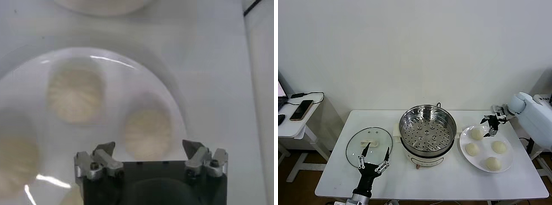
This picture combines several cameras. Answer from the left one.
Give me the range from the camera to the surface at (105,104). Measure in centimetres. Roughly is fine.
31 centimetres
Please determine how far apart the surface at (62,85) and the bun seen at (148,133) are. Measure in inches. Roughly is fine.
6 inches
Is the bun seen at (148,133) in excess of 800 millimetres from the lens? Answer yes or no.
No
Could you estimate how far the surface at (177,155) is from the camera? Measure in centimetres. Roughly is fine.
31 centimetres
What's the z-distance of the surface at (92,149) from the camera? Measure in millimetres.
294 millimetres
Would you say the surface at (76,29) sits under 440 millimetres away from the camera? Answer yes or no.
Yes
